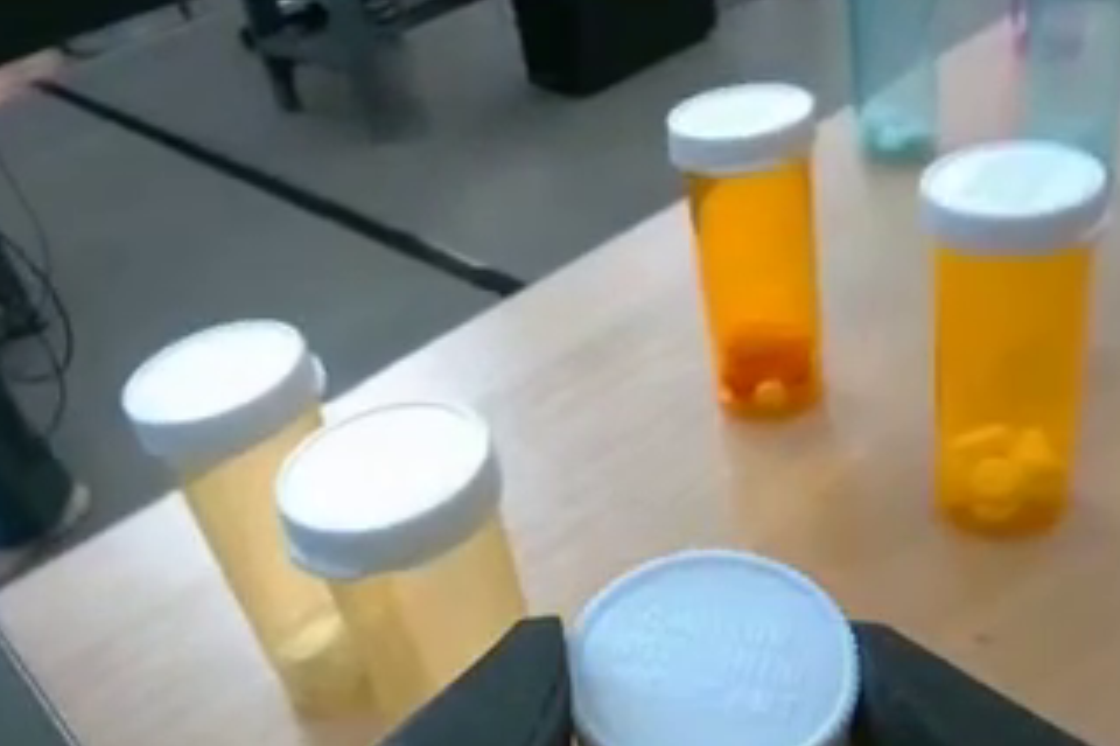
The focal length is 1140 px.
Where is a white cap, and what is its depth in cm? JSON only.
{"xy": [719, 653], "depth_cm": 10.2}
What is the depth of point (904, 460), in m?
0.215
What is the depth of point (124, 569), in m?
0.228
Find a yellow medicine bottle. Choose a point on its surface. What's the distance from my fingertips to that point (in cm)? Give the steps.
Where the fingertips would meet: at (724, 680), depth ≈ 11.0 cm
Yellow medicine bottle: at (1013, 194), depth ≈ 16.3 cm
Ahead = object depth - fingertip depth = 16.3 - 11.0 = 5.3 cm
Right of the fingertips ≈ 4.7 cm
Down from the fingertips ≈ -6.1 cm
Distance = √(ahead² + right² + down²) = √(5.3² + 4.7² + (-6.1)²) = 9.3 cm
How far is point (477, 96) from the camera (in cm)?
338.1
